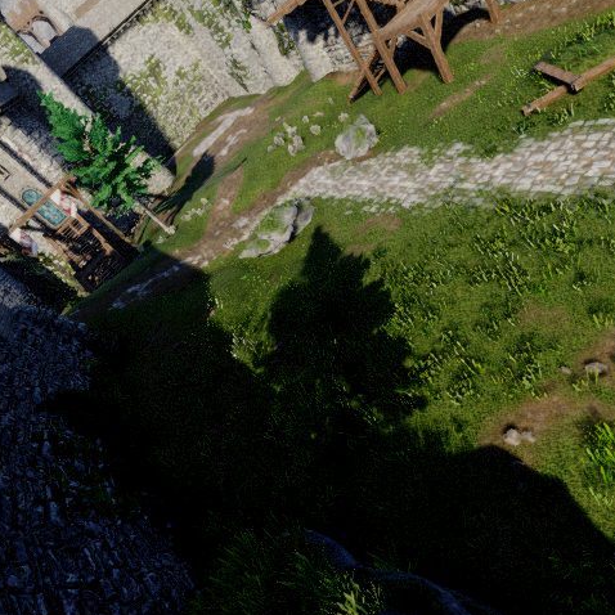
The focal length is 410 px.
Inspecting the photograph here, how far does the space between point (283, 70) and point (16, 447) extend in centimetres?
3894

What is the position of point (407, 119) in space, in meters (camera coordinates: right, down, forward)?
(4.74, -9.11, 19.99)

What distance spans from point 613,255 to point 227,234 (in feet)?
61.2

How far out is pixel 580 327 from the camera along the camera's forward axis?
8.95 m

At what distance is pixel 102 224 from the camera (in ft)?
126

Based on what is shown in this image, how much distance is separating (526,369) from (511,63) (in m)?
14.9

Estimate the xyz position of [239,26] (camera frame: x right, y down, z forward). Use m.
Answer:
(-6.57, -27.03, 38.72)

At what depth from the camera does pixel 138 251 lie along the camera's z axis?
1201 inches

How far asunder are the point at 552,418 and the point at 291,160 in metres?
21.6

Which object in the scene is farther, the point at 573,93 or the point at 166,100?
the point at 166,100

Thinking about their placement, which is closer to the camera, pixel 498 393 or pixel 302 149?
pixel 498 393

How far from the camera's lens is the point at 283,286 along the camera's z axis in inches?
620

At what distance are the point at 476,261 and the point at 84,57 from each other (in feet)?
163

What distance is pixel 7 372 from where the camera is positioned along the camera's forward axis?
11.6 metres

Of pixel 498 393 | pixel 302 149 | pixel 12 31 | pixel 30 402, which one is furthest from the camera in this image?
pixel 12 31

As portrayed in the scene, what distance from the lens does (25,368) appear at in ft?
41.1

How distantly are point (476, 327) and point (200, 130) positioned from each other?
46.9 metres

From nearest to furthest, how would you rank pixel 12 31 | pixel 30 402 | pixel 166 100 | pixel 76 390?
1. pixel 30 402
2. pixel 76 390
3. pixel 12 31
4. pixel 166 100

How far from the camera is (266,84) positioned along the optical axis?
43.7m

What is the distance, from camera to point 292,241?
750 inches

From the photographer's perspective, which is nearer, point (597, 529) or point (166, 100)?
point (597, 529)

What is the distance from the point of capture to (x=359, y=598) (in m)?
5.86

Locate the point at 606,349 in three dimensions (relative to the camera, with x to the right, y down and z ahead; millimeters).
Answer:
(5795, 799, 8396)
